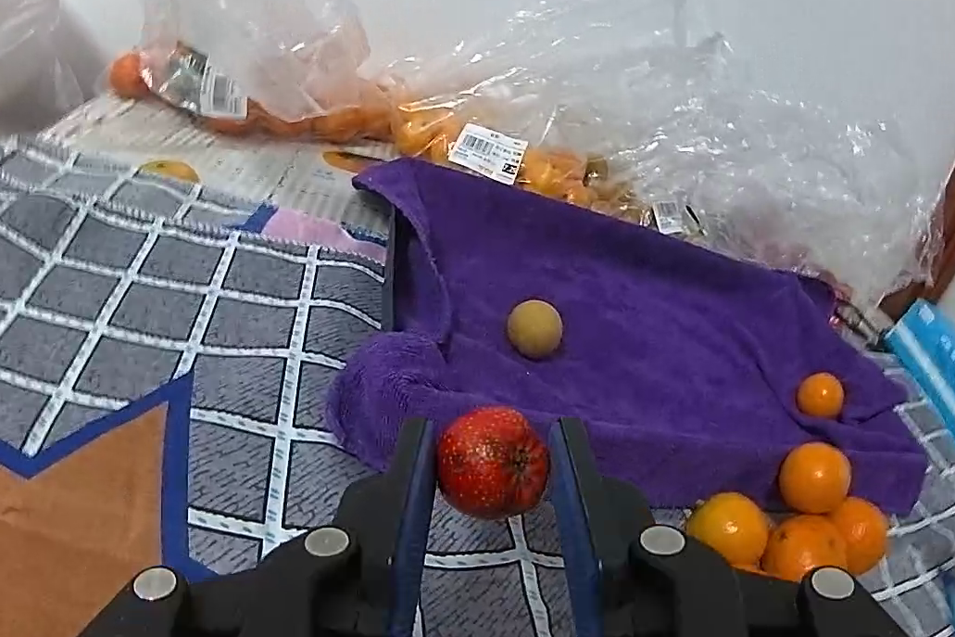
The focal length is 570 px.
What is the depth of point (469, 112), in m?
0.450
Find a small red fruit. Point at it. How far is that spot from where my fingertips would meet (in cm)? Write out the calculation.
Where the fingertips would meet: at (489, 439), depth ≈ 13.1 cm
Small red fruit: at (494, 462), depth ≈ 10.8 cm
Forward = object depth − fingertip depth = 10.8 − 13.1 = -2.3 cm
Right of the fingertips ≈ 0.1 cm
Down from the fingertips ≈ -0.1 cm
Distance = √(forward² + right² + down²) = √((-2.3)² + 0.1² + (-0.1)²) = 2.3 cm
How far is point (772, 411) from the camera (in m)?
0.311
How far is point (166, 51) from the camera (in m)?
0.321
